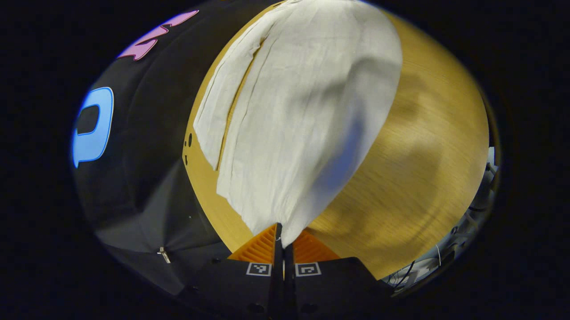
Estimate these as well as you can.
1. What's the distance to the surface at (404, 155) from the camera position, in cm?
about 7.3 cm
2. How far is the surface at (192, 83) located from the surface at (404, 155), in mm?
about 679 mm
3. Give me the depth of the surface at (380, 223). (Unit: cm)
about 8.2 cm
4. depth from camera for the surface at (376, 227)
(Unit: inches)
about 3.3 in
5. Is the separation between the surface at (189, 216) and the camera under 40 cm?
no
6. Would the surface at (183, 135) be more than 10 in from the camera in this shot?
yes
